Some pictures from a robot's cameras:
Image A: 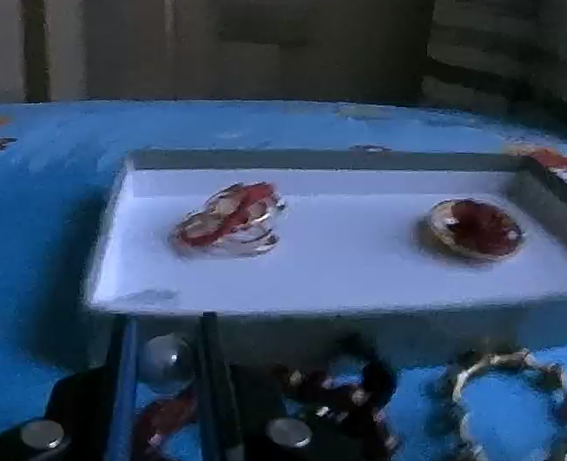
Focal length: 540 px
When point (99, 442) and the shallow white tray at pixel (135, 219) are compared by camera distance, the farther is the shallow white tray at pixel (135, 219).
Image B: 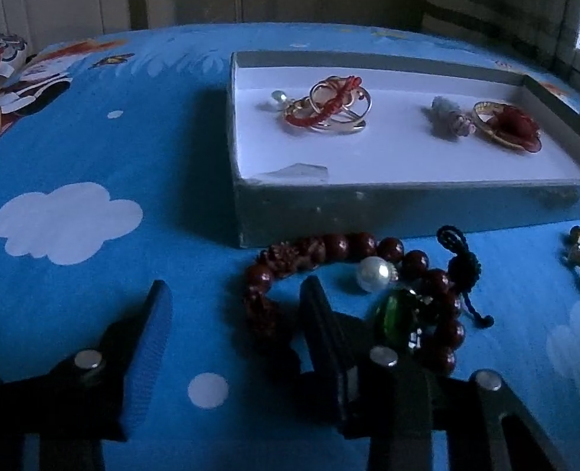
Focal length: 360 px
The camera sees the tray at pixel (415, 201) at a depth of 14.3 centimeters.
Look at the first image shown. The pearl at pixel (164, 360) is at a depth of 11.1 centimeters.
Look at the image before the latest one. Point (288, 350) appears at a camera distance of 18.9 centimeters.
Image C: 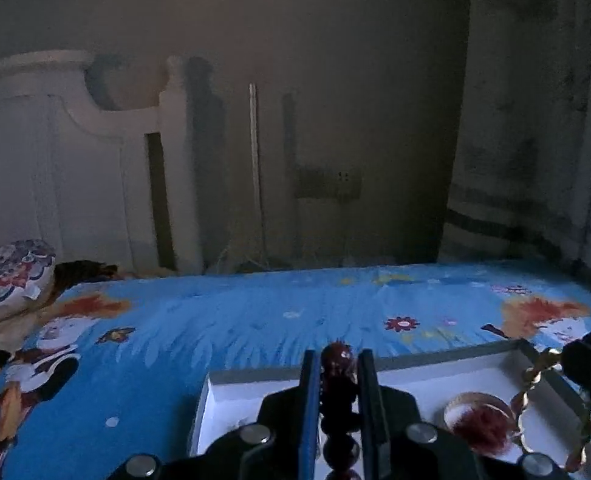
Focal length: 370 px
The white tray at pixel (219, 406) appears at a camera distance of 28.3 centimeters.
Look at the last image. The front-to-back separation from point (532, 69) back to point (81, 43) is 24.4 centimeters.
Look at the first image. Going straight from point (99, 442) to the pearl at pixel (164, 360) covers 4.1 centimeters.
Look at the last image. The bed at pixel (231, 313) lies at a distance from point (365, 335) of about 16.2 centimeters.
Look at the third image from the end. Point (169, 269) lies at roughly 25.7 centimeters from the camera.
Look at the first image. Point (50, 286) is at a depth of 23.7 centimeters.
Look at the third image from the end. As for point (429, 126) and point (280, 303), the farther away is point (429, 126).
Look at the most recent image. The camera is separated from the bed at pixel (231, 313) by 44.2 centimeters.
